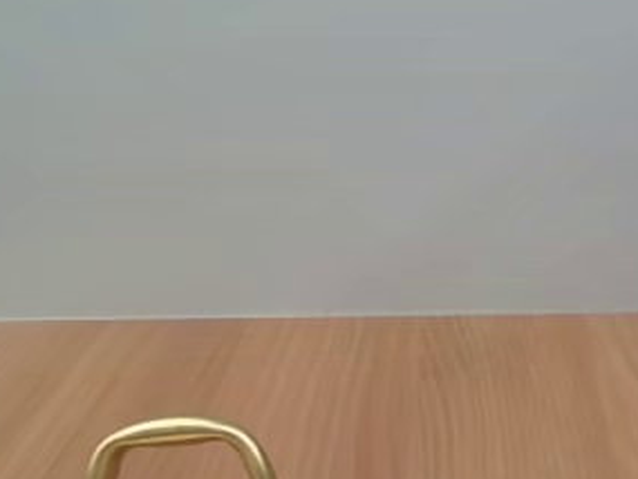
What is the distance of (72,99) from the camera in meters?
0.48

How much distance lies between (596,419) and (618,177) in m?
0.14

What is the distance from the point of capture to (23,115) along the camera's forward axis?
0.49m

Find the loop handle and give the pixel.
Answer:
(180, 457)

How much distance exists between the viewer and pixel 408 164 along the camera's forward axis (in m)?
0.47

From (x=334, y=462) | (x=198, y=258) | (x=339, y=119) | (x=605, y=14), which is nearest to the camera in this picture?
(x=334, y=462)

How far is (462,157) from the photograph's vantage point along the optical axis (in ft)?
1.51

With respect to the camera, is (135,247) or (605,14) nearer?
(605,14)

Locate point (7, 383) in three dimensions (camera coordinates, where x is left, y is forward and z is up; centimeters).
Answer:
(15.4, 46.9, -7.4)

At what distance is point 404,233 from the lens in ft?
1.58

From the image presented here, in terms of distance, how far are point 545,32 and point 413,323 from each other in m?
0.17

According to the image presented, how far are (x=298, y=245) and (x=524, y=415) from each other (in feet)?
0.55

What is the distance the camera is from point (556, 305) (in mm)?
483

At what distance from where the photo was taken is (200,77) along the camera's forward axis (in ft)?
1.53

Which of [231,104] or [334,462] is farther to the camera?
[231,104]

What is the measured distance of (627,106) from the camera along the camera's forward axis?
1.427 ft

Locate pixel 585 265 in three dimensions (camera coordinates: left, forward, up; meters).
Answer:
(-0.148, 0.472, -0.013)

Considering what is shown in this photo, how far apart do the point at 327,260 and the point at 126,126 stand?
12.4 cm
